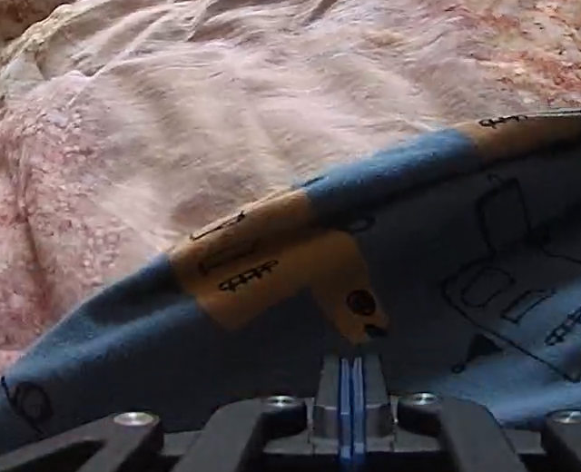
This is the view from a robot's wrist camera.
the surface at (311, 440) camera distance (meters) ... 0.111
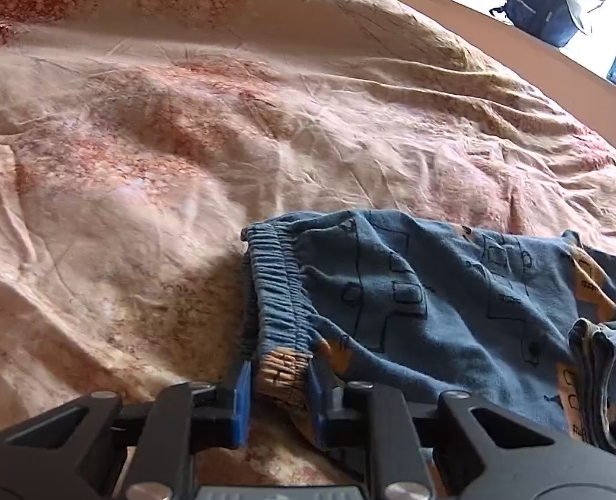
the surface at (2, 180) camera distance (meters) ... 0.213
